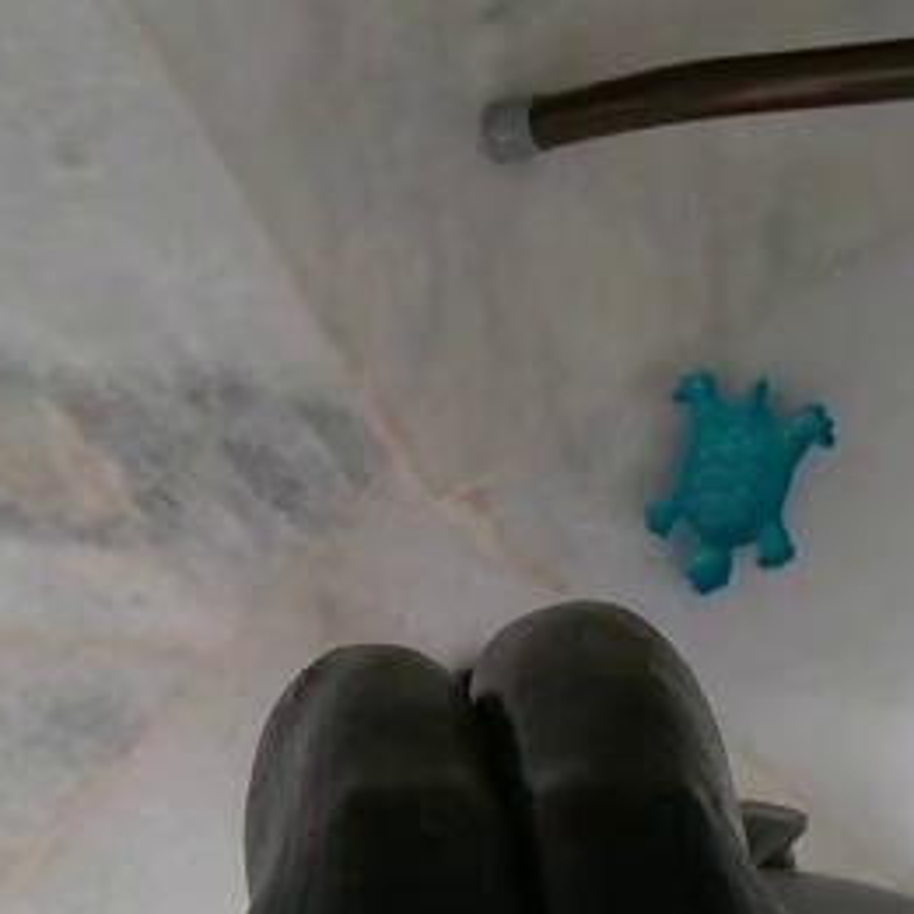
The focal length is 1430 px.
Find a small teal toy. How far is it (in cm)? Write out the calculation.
Location: (737, 474)
Opposite edges: (712, 592), (762, 381)
Span in pixels = √((762 − 712)² + (592 − 381)²) = 217 px
Real span ≈ 9.8 cm
Depth = focal length × real span / span in pixels = 1430 × 9.8 / 217 = 64.6 cm
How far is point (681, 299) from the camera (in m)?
0.649
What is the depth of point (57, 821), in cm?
65.0
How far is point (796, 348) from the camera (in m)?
0.647
